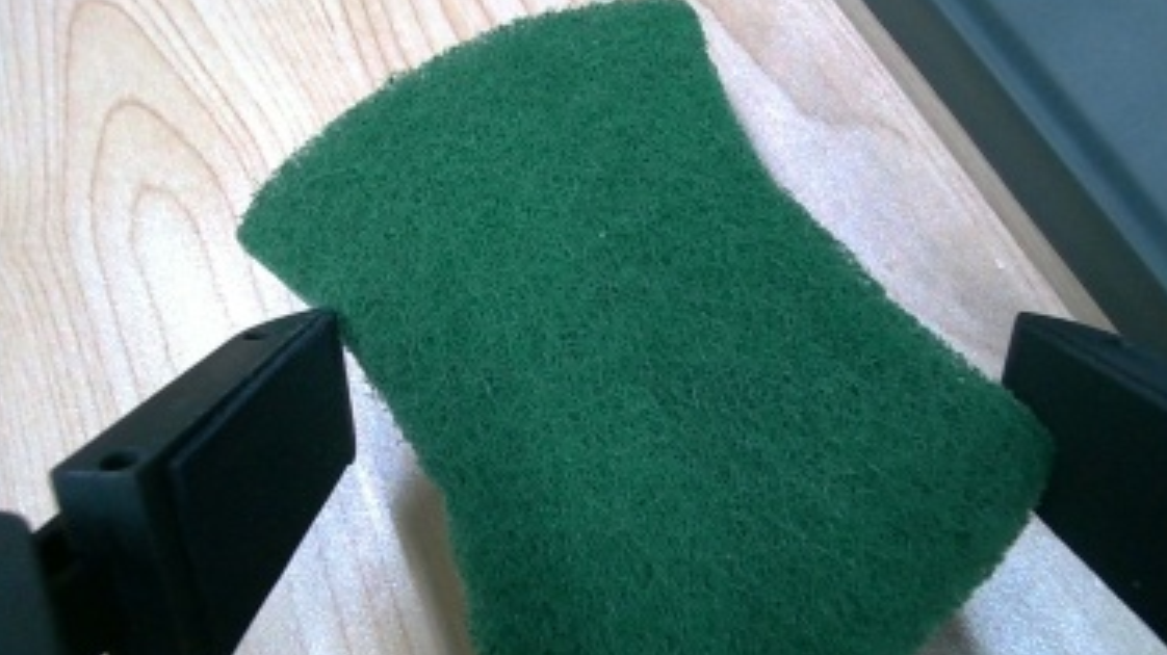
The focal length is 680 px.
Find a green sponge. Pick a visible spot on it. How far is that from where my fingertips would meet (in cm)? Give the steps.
Where the fingertips would meet: pixel (666, 366), depth: about 11.2 cm
Green sponge: pixel (737, 472), depth: about 8.9 cm
Ahead = object depth - fingertip depth = 8.9 - 11.2 = -2.3 cm
Right of the fingertips: about 0.7 cm
Down from the fingertips: about 1.2 cm
Total distance = sqrt(ahead^2 + right^2 + down^2) = sqrt((-2.3)^2 + 0.7^2 + 1.2^2) = 2.7 cm
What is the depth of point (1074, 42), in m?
0.11
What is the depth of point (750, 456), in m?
0.09
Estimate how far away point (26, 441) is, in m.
0.12
